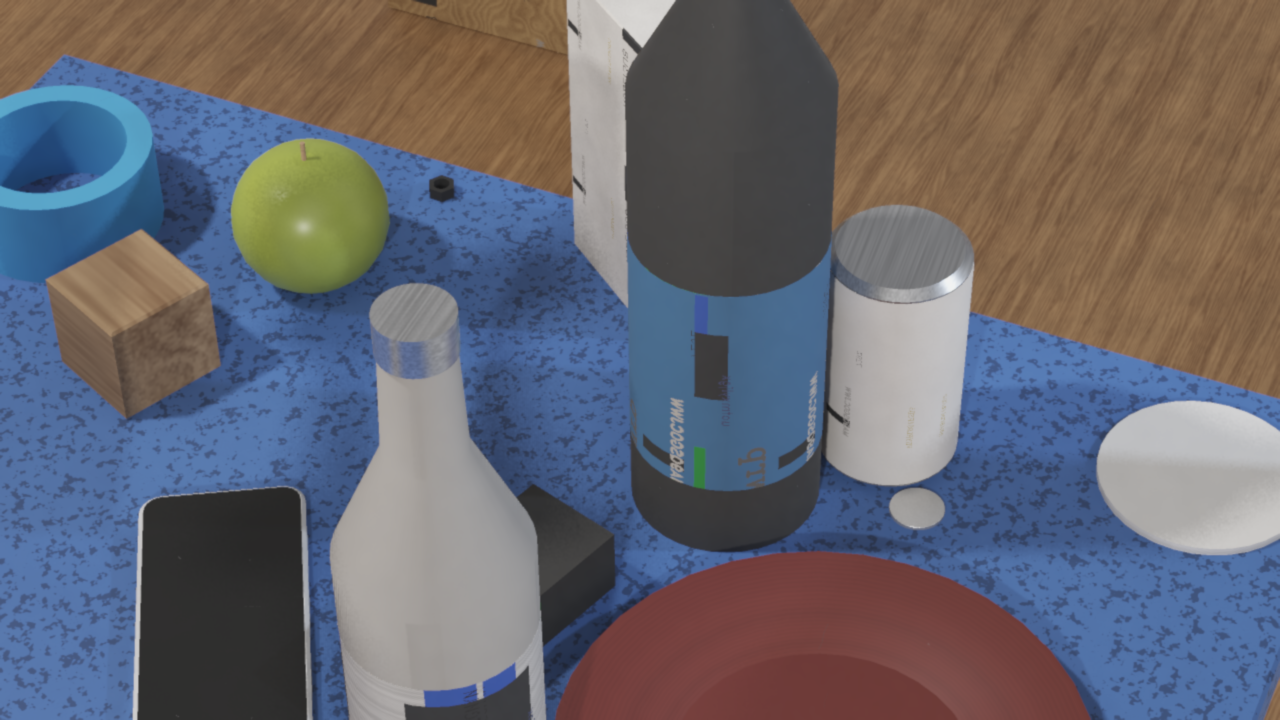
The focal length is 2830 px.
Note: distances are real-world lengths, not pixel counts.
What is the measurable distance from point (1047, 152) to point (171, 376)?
158.9 centimetres

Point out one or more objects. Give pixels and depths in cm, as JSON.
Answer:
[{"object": "coin", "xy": [917, 509], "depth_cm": 130.5}, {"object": "coaster", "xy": [1194, 477], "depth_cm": 131.6}]

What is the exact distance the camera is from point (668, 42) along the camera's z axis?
3.725 ft

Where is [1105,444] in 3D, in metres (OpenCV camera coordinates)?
(0.219, 0.040, 1.332)

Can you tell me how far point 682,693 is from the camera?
1219mm

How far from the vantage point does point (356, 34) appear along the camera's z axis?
2.96 m

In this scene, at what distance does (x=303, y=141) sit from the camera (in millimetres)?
1402

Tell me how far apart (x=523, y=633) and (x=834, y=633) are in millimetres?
241

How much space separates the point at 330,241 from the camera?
54.22 inches

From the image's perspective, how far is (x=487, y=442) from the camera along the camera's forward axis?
1343 mm

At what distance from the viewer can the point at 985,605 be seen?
4.067ft

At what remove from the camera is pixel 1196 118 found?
2.84m

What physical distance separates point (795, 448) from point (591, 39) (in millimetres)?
224

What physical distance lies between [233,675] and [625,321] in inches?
11.47

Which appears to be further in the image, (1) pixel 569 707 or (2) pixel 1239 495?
(2) pixel 1239 495

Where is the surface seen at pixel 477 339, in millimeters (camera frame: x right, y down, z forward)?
(-80, -10, 1396)

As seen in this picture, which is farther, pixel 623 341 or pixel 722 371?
pixel 623 341

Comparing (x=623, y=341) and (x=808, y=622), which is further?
(x=623, y=341)
